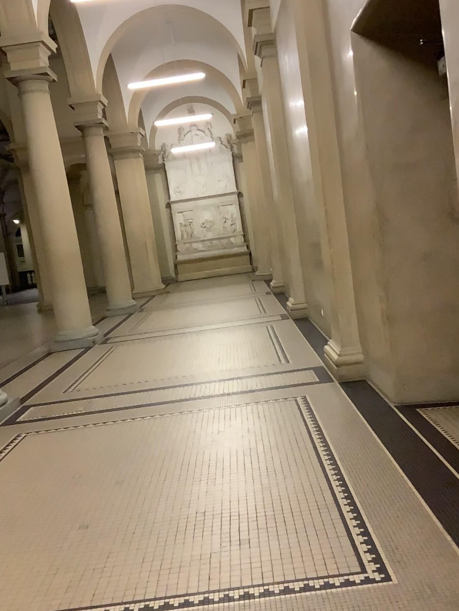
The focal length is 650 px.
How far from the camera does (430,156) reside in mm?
4553

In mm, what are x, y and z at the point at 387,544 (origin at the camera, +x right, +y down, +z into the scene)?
(677, 1026, 2779)

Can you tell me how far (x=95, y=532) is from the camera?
3298mm

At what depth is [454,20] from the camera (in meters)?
2.57

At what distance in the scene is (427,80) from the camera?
4.44m

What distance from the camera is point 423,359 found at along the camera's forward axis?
476 centimetres

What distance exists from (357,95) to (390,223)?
3.10ft

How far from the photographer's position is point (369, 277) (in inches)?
194

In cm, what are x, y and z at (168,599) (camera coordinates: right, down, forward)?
(-24, 117, 259)

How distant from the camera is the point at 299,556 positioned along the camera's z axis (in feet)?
9.13

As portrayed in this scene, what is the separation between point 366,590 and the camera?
2458 mm

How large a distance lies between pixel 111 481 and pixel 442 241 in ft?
9.24

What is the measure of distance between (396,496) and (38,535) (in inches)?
72.6

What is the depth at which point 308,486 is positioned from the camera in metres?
3.51

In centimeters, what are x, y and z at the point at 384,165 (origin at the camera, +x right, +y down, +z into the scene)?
(110, -100, 459)

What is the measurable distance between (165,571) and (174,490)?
0.92 meters
